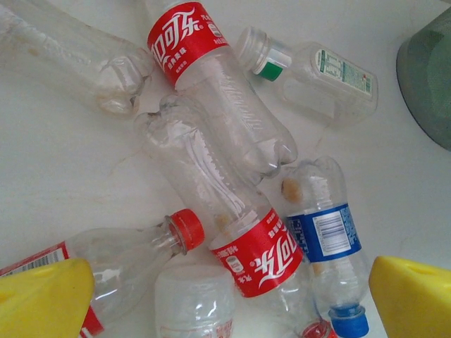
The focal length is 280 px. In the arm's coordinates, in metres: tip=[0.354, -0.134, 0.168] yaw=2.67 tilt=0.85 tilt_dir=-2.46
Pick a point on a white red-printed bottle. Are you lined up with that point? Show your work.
White red-printed bottle: at (125, 257)
Spot straight below the gripper: (163, 265)
Offset right in the picture ≈ -0.026 m
Offset up in the picture ≈ 0.006 m
Picture right, in the arm's axes = (cos(yaw), sin(yaw)) = (cos(2.67), sin(2.67)) = (-0.891, 0.454)
Picture up, in the arm's axes = (-sin(yaw), cos(yaw)) = (-0.454, -0.891)
Move = offset right × picture right + offset up × picture up = -0.026 × (-0.891, 0.454) + 0.006 × (-0.454, -0.891) = (0.020, -0.017) m
Target = tip + move = (0.354, -0.134) + (0.020, -0.017) = (0.374, -0.151) m
Distance to move = √(0.020² + (-0.017)²) = 0.026 m
Lined up (within 0.02 m)? 0.026 ≥ 0.02, so no
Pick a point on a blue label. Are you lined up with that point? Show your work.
Blue label: at (325, 234)
Spot straight below the gripper: (163, 265)
Offset right in the picture ≈ 0.130 m
Offset up in the picture ≈ 0.022 m
Picture right, in the arm's axes = (cos(yaw), sin(yaw)) = (cos(2.67), sin(2.67)) = (-0.891, 0.454)
Picture up, in the arm's axes = (-sin(yaw), cos(yaw)) = (-0.454, -0.891)
Move = offset right × picture right + offset up × picture up = 0.130 × (-0.891, 0.454) + 0.022 × (-0.454, -0.891) = (-0.126, 0.039) m
Target = tip + move = (0.354, -0.134) + (-0.126, 0.039) = (0.228, -0.095) m
Distance to move = √((-0.126)² + 0.039²) = 0.132 m
Lined up (within 0.02 m)? 0.132 ≥ 0.02, so no
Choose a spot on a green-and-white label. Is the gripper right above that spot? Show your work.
Green-and-white label: at (331, 65)
Spot straight below the gripper: (163, 265)
Offset right in the picture ≈ 0.153 m
Offset up in the picture ≈ 0.189 m
Picture right, in the arm's axes = (cos(yaw), sin(yaw)) = (cos(2.67), sin(2.67)) = (-0.891, 0.454)
Picture up, in the arm's axes = (-sin(yaw), cos(yaw)) = (-0.454, -0.891)
Move = offset right × picture right + offset up × picture up = 0.153 × (-0.891, 0.454) + 0.189 × (-0.454, -0.891) = (-0.222, -0.099) m
Target = tip + move = (0.354, -0.134) + (-0.222, -0.099) = (0.132, -0.233) m
Distance to move = √((-0.222)² + (-0.099)²) = 0.243 m
Lined up (within 0.02 m)? 0.243 ≥ 0.02, so no
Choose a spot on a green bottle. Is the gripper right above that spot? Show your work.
Green bottle: at (423, 63)
Spot straight below the gripper: (163, 265)
Offset right in the picture ≈ 0.349 m
Offset up in the picture ≈ 0.263 m
Picture right, in the arm's axes = (cos(yaw), sin(yaw)) = (cos(2.67), sin(2.67)) = (-0.891, 0.454)
Picture up, in the arm's axes = (-sin(yaw), cos(yaw)) = (-0.454, -0.891)
Move = offset right × picture right + offset up × picture up = 0.349 × (-0.891, 0.454) + 0.263 × (-0.454, -0.891) = (-0.430, -0.076) m
Target = tip + move = (0.354, -0.134) + (-0.430, -0.076) = (-0.076, -0.210) m
Distance to move = √((-0.430)² + (-0.076)²) = 0.437 m
Lined up (within 0.02 m)? 0.437 ≥ 0.02, so no
